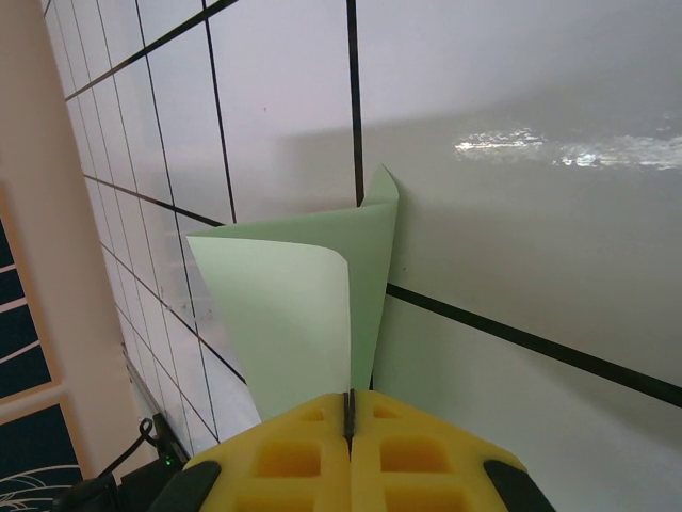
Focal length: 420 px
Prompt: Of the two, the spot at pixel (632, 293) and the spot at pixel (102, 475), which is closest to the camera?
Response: the spot at pixel (632, 293)

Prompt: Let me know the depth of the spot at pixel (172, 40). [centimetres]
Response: 22.3 centimetres

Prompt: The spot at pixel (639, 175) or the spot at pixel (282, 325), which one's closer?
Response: the spot at pixel (639, 175)

